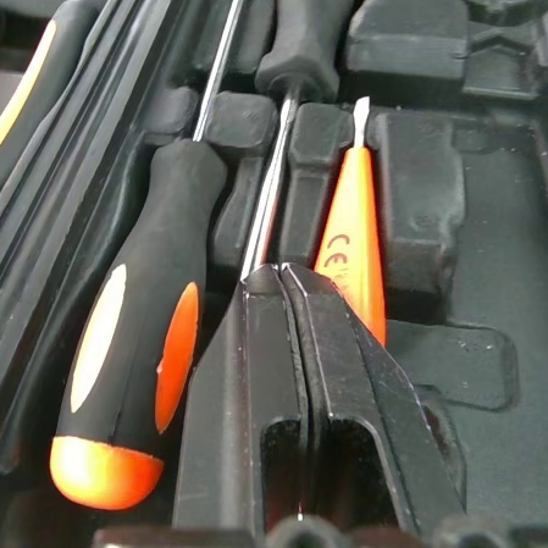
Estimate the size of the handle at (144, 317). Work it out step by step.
Real span ~ 8.5 cm
Edges: (92, 505), (193, 142)
Span in the image = sqrt((193 - 92)**2 + (505 - 142)**2) = 377 px
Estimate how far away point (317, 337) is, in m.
0.068
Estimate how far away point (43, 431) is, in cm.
9.9
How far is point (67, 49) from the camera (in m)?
0.144
